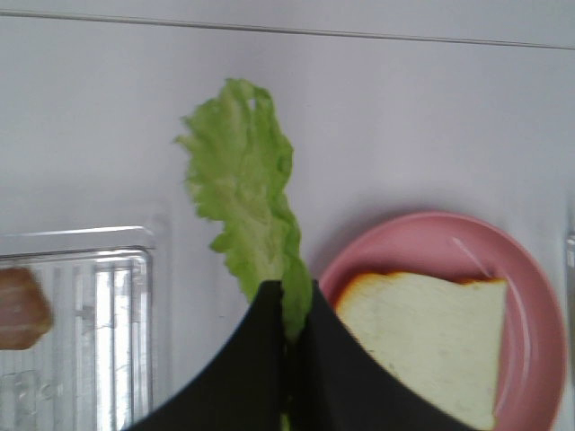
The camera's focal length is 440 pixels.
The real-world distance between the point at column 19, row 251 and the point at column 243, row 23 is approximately 215 millimeters.
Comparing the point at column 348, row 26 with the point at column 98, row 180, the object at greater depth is the point at column 348, row 26.
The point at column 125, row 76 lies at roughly 303 millimeters from the camera.
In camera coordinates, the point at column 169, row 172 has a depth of 305 millimeters.
